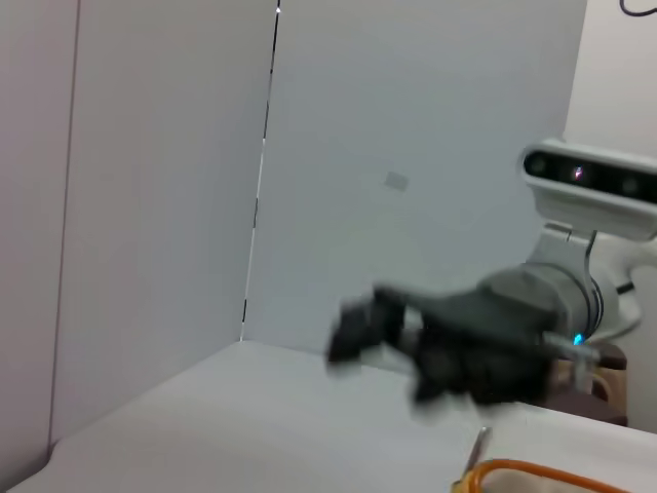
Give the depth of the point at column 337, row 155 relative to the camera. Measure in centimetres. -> 88.8cm
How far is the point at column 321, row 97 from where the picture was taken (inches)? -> 34.9in
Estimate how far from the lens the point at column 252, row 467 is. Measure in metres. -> 0.570m
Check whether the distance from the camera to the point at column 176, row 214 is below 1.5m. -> Yep
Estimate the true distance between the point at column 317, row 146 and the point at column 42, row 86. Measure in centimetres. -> 45.6cm
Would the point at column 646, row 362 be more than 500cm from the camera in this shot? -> Nope
